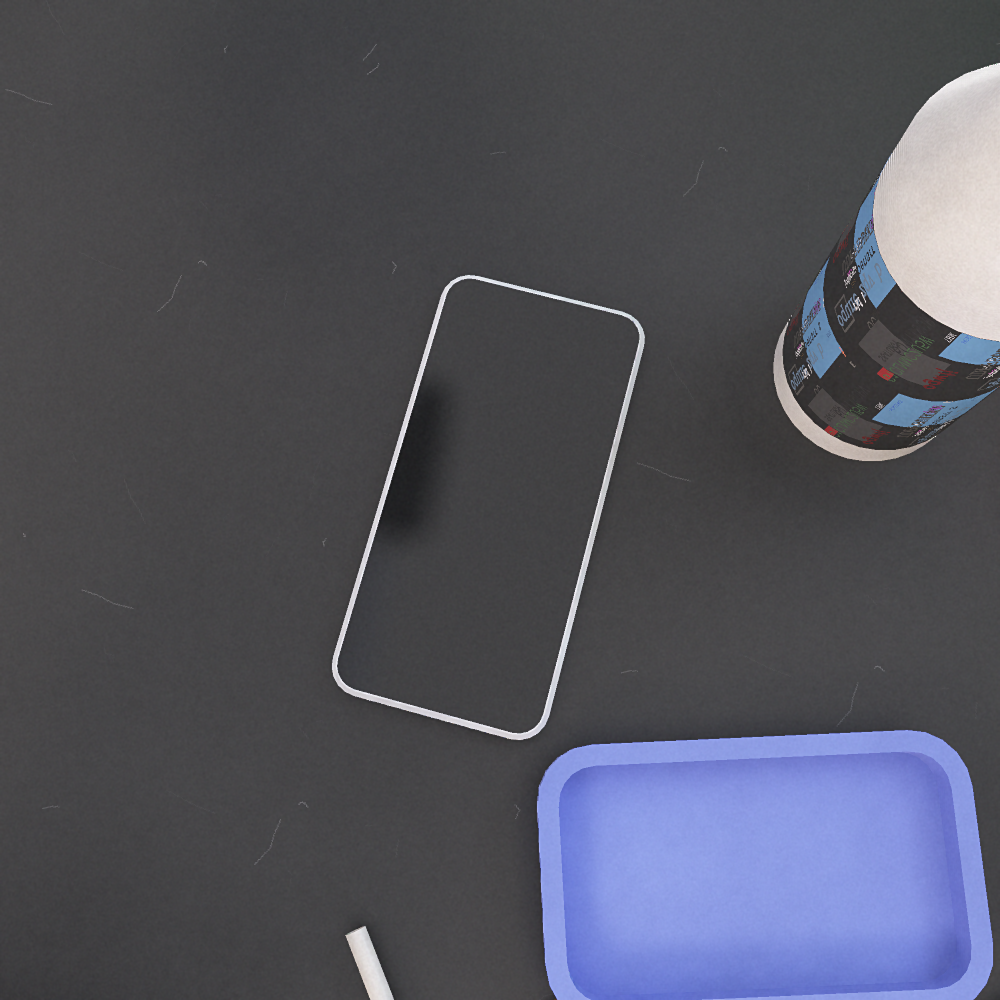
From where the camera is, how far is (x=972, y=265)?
0.266 m

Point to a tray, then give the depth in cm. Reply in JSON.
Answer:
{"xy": [763, 870], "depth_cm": 36.9}

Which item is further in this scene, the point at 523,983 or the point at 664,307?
the point at 664,307

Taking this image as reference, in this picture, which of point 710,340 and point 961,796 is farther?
point 710,340

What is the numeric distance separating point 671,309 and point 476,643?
0.456 feet

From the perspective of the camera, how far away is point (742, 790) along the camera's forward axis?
1.228 feet

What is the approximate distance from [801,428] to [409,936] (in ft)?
0.704

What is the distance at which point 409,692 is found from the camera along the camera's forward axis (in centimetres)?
38.0

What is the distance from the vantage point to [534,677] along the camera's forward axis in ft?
1.248

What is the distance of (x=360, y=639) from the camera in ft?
1.259

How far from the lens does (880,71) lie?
436 mm

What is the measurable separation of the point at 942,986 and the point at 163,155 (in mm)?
387

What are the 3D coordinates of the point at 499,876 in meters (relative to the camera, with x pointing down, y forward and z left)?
(0.122, 0.375, 0.000)

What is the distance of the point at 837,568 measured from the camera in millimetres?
395

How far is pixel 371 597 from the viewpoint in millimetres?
387

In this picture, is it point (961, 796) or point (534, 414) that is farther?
point (534, 414)

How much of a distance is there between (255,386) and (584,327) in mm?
118

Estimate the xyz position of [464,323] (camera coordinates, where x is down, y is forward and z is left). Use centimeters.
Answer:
(-6.2, 40.8, 1.2)
